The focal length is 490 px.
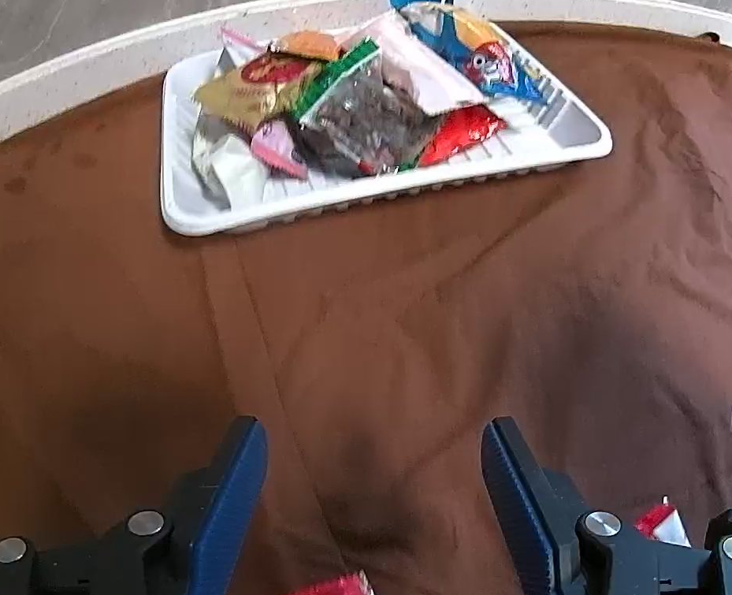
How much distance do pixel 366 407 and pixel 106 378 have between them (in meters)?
0.14

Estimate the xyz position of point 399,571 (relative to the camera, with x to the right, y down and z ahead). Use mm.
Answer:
(14, 116, 186)

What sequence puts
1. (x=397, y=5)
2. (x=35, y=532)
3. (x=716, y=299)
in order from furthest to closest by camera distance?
(x=397, y=5) → (x=716, y=299) → (x=35, y=532)

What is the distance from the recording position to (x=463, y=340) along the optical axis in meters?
0.26

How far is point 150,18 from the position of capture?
0.35m

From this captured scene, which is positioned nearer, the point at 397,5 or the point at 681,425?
the point at 681,425

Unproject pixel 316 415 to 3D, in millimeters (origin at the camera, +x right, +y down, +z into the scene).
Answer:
(-24, 57, 234)

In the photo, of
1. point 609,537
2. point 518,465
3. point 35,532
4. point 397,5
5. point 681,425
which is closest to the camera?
point 609,537

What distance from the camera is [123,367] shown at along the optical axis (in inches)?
9.64

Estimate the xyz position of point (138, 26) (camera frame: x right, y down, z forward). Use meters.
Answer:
(-0.198, -0.237, 0.350)

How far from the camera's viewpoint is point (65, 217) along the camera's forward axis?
0.31m

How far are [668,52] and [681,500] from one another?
578 millimetres

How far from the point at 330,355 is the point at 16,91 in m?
0.37

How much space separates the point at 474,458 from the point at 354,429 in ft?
0.19

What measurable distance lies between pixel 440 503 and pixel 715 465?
0.16 metres

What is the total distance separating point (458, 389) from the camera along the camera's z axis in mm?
244

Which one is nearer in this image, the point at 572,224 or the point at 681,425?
the point at 681,425

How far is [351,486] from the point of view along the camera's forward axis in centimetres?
21.5

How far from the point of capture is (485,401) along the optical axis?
24.0 cm

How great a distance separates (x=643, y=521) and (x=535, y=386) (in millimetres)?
92

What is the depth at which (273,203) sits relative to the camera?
0.27 m

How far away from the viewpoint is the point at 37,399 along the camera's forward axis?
0.757 ft

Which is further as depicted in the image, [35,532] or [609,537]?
[35,532]
